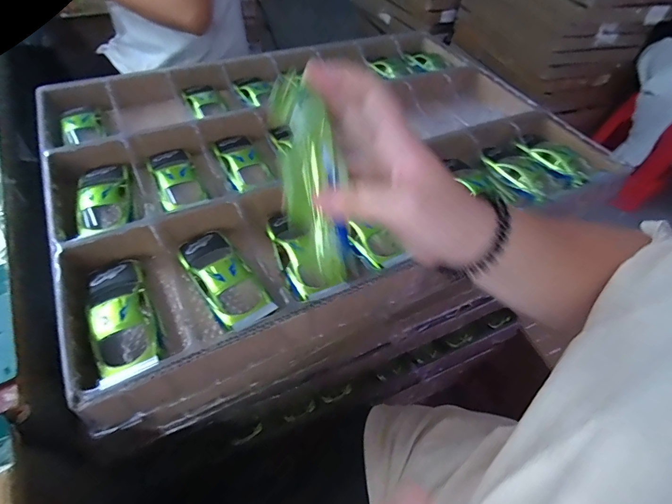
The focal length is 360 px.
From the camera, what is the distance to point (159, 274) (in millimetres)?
364

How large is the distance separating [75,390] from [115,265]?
0.130 metres

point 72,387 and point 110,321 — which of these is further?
point 110,321

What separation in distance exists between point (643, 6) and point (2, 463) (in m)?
1.981

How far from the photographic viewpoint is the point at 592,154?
1.666 ft

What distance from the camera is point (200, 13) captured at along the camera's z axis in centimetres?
63.4

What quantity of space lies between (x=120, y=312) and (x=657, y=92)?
180.2cm

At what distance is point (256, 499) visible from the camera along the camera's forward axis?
1.500 ft

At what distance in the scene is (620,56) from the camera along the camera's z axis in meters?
1.497

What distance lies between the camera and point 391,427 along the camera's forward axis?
429 mm

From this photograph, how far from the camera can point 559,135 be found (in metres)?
0.535

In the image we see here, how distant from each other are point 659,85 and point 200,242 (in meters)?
1.715

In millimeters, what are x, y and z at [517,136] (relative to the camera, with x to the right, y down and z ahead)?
(264, -169, 529)

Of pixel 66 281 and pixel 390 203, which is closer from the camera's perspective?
pixel 390 203

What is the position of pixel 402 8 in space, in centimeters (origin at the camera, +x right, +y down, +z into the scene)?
(34.2, -124.9, 185.9)

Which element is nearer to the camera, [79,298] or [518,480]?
[518,480]

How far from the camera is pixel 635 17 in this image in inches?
52.77

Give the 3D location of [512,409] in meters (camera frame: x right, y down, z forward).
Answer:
(0.492, 0.440, 1.011)

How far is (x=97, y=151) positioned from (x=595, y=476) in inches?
21.27

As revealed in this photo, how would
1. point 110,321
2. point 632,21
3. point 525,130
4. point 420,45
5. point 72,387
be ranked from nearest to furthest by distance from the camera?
point 72,387 < point 110,321 < point 525,130 < point 420,45 < point 632,21

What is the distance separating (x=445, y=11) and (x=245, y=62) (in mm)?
1647

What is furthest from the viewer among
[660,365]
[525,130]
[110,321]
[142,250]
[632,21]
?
[632,21]

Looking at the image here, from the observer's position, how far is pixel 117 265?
343 millimetres
